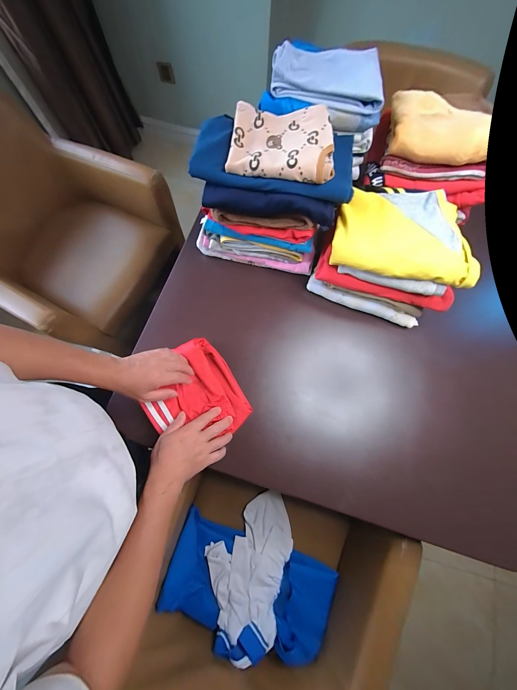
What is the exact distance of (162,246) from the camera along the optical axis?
112.5 cm

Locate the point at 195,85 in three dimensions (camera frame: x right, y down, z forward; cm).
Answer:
(-40.5, -167.9, 157.9)

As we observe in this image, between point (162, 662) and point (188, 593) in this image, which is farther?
point (188, 593)

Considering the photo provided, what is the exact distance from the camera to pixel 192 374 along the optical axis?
546 millimetres

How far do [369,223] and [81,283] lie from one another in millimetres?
1111

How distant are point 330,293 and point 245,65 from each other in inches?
70.21

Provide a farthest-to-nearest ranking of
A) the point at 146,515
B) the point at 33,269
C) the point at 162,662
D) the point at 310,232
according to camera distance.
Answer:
the point at 33,269 → the point at 162,662 → the point at 310,232 → the point at 146,515

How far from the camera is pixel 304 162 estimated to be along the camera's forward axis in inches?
17.17

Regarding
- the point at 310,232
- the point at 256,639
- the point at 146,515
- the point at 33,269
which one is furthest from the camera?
the point at 33,269

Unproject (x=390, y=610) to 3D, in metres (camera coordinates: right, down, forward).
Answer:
(0.317, 0.639, 0.588)

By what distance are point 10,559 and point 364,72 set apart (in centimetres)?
88.8

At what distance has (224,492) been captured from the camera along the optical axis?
833mm

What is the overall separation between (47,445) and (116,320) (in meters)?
0.921

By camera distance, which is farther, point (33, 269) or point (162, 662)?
point (33, 269)

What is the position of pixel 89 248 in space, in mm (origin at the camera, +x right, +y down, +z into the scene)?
(-732, -417, 1056)

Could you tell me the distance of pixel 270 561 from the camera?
756mm

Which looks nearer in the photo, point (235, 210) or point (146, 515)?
point (146, 515)

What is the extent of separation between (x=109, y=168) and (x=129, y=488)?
1149mm

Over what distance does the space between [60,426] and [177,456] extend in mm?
215

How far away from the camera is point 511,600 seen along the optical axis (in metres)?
1.043

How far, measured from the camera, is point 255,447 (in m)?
0.555

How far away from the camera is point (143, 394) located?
0.471 m

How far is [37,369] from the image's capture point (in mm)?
380
